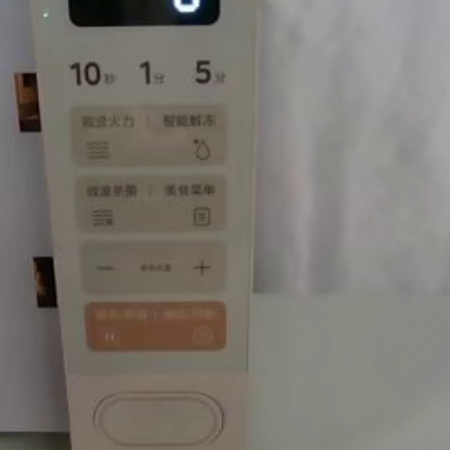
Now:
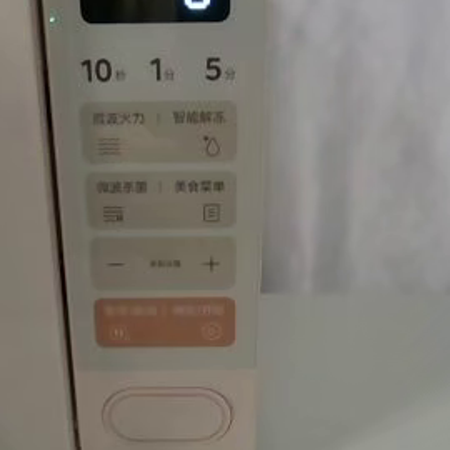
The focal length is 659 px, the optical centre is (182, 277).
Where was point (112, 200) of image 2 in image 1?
[102, 204]
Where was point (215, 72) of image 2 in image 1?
[205, 75]
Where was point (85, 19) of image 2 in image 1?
[74, 22]
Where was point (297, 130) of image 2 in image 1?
[291, 131]
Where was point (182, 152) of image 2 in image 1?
[172, 155]
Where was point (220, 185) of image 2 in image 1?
[211, 189]
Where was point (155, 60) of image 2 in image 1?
[145, 64]
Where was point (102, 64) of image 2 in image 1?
[91, 67]
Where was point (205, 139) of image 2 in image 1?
[195, 142]
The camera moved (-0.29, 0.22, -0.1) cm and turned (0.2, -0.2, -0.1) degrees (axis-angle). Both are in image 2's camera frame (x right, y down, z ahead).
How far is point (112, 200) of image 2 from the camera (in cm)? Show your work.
In image 1: (102, 204)
Lens distortion: small
Corrected for the turn = (102, 204) rotated by (-0.2, 0.2, 0.1) degrees = (104, 206)
Disparity in x = 104 − 112 = -8 px, too small to triangulate
Depth by eye ≈ 25.4 cm
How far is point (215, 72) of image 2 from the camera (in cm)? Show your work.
In image 1: (205, 75)
Lens distortion: small
Corrected for the turn = (205, 75) rotated by (-0.2, 0.2, 0.1) degrees = (208, 78)
Disparity in x = 208 − 215 = -7 px, too small to triangulate
Depth by eye ≈ 23.5 cm
